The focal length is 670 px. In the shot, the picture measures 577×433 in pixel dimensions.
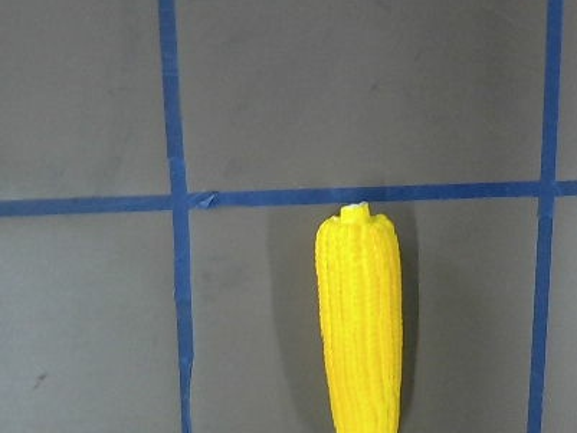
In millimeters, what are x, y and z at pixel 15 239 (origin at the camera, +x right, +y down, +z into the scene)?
(-169, 14, 413)

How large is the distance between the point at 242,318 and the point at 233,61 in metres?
0.161

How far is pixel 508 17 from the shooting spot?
0.417 meters

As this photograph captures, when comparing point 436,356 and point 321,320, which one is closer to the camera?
point 321,320

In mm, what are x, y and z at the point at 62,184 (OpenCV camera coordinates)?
(-138, -19, 410)

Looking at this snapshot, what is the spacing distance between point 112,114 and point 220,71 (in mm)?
70

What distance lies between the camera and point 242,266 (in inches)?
16.73

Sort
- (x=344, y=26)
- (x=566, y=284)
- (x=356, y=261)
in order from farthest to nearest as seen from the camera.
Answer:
(x=566, y=284), (x=344, y=26), (x=356, y=261)

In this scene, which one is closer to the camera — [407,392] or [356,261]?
[356,261]

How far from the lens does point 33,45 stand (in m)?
0.399

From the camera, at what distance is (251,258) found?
16.72 inches

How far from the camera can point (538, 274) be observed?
0.440m

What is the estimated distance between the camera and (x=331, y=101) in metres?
0.416

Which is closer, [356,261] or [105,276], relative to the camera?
[356,261]

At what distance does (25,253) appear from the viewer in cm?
41.4

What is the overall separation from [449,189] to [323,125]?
0.298 ft

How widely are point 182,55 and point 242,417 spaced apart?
0.771 ft

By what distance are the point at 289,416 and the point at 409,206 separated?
0.160m

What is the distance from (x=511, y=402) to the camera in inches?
17.75

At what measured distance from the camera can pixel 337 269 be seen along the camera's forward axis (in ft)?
1.278

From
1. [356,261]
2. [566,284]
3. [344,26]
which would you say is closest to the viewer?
[356,261]

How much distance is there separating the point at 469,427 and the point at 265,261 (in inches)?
7.24

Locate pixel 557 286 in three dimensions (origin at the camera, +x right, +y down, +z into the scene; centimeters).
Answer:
(17.9, 4.7, 44.2)
